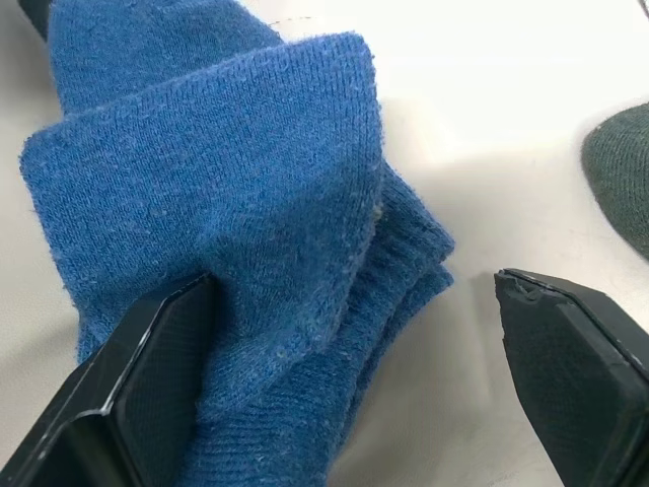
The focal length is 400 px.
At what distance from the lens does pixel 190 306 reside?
0.08 metres

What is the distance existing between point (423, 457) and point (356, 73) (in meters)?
0.09

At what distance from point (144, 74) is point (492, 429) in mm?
128

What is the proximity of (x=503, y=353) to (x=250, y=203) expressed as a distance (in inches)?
2.92

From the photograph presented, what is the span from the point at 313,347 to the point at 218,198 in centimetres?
3.8

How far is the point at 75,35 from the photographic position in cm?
11.3

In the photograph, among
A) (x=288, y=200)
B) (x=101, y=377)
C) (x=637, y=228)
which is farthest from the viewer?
(x=637, y=228)

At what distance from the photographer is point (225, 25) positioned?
0.364ft

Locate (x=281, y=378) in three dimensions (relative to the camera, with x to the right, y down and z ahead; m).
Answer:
(-0.007, 0.027, 0.079)

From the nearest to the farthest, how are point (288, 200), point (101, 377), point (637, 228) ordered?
point (101, 377) < point (288, 200) < point (637, 228)

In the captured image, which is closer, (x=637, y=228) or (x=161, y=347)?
(x=161, y=347)

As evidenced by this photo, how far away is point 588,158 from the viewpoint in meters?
0.13

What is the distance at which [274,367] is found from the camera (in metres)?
0.08

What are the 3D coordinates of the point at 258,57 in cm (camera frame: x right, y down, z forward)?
(-1.3, -4.1, 8.7)

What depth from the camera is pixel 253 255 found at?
0.09 m

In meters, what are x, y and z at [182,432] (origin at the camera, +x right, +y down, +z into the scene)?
(-0.026, 0.036, 0.075)

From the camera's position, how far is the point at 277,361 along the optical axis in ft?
0.25

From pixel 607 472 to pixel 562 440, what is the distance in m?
0.01

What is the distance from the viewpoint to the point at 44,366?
0.10 metres

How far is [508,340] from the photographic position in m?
0.09

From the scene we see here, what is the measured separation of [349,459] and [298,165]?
68 mm

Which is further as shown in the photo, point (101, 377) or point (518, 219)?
point (518, 219)

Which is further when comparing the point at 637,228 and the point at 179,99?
the point at 637,228
